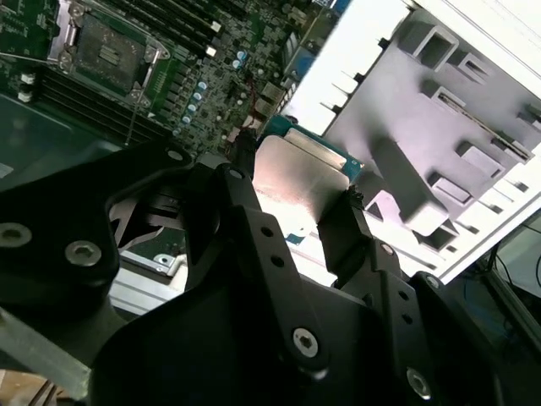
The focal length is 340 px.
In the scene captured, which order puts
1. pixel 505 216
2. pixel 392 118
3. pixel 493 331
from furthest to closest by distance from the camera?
pixel 493 331 → pixel 505 216 → pixel 392 118

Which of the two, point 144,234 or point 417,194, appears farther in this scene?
point 417,194

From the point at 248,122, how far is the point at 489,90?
0.850 ft

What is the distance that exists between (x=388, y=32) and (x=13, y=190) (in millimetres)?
354

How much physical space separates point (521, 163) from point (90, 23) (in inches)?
19.64

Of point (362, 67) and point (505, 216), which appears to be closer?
point (362, 67)

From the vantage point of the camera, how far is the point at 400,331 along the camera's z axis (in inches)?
3.04

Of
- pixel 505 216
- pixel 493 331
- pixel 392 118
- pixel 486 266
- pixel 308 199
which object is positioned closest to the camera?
pixel 308 199

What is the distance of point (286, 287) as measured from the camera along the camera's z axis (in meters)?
0.072

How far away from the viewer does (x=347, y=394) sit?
6.3 centimetres

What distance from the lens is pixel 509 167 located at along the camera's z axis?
1.311ft

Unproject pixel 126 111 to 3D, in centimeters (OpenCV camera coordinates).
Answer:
(-15.2, -9.6, 35.5)

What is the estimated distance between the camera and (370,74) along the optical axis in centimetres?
34.8

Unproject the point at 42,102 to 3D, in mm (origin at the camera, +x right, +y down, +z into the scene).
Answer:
(-238, -104, 349)

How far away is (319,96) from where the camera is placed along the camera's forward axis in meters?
0.197

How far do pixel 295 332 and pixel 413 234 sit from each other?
41.5 centimetres

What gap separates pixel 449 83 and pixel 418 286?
31.7 cm

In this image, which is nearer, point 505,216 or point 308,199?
point 308,199

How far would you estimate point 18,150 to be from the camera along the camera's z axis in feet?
1.046

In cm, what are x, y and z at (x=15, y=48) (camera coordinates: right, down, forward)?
(-24.7, -14.9, 32.4)

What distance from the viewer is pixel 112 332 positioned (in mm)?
62

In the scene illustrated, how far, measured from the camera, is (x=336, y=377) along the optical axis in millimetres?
65

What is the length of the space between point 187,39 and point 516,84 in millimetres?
341
